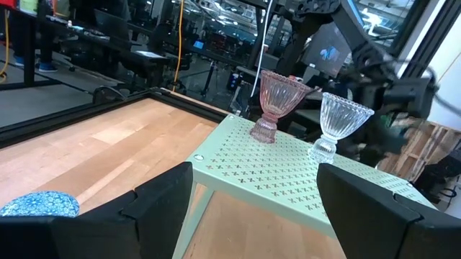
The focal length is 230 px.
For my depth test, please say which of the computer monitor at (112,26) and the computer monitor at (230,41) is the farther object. The computer monitor at (230,41)
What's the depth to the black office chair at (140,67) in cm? 219.9 centimeters
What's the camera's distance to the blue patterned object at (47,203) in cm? 23.4 centimeters
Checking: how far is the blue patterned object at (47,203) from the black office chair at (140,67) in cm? 219.0 centimeters
